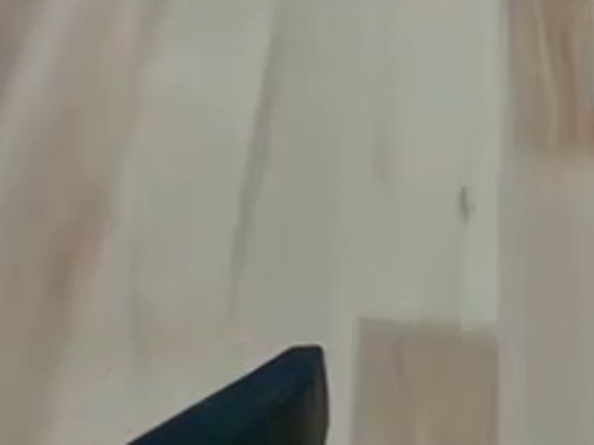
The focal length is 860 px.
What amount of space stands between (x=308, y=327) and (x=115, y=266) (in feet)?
0.220

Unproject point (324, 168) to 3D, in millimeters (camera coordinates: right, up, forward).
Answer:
(11, 20, 319)

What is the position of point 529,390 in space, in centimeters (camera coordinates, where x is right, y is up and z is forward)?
(7.5, -5.5, 27.1)

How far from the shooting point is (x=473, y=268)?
295 millimetres

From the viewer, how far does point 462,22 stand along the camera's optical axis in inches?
14.09

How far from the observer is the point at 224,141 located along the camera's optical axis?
326mm

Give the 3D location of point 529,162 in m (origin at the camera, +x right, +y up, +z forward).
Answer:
(0.089, 0.023, 0.319)

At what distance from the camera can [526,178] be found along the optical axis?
1.034 ft

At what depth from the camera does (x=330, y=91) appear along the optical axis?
0.338 meters

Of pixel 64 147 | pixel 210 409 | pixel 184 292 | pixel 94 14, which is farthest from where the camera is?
pixel 94 14

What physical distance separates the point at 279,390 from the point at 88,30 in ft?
0.947

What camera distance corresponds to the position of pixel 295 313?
0.288 meters

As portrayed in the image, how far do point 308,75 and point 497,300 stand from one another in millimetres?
118

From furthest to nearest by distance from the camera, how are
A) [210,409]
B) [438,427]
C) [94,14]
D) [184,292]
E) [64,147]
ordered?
1. [94,14]
2. [64,147]
3. [184,292]
4. [438,427]
5. [210,409]

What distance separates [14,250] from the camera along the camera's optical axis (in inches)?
11.92

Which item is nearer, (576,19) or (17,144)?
(17,144)

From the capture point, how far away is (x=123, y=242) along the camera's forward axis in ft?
0.998

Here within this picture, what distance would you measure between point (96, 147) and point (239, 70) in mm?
61

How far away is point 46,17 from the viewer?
1.173ft

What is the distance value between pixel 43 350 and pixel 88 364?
1.4cm

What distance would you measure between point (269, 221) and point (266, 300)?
3.1 cm

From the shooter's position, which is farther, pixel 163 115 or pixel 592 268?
pixel 163 115
